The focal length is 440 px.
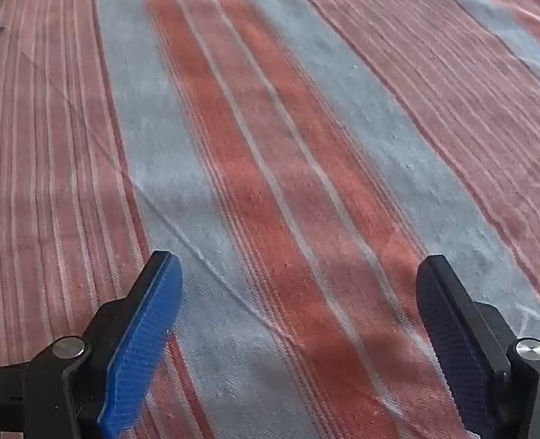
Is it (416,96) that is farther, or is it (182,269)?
(416,96)

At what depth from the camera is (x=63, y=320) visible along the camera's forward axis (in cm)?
12.2

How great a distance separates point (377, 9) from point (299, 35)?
5.0cm

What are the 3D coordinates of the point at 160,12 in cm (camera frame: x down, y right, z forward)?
(-10.5, -5.8, 20.5)

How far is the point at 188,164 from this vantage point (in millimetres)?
153

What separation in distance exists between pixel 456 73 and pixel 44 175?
180mm

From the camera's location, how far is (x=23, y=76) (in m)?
0.18

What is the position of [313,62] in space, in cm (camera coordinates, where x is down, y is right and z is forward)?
(-6.8, 1.9, 18.2)

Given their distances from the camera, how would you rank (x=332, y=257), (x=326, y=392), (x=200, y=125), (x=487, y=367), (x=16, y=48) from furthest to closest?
(x=16, y=48), (x=200, y=125), (x=332, y=257), (x=326, y=392), (x=487, y=367)

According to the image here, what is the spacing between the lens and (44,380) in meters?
0.07

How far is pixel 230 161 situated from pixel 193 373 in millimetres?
74

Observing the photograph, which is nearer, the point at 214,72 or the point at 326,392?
the point at 326,392

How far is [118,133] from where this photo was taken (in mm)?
161

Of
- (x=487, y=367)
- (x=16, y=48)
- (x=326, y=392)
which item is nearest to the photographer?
(x=487, y=367)

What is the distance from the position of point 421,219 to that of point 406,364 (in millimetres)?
49

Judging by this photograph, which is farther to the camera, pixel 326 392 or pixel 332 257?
pixel 332 257

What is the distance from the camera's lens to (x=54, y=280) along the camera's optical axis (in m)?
0.13

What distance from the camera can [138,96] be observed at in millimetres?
172

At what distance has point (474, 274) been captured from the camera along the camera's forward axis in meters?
0.13

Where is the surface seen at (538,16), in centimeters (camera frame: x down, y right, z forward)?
(-11.8, 16.4, 21.2)

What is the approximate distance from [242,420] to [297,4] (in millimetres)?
192

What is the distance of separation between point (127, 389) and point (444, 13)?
227 mm

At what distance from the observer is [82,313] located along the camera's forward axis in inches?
4.87
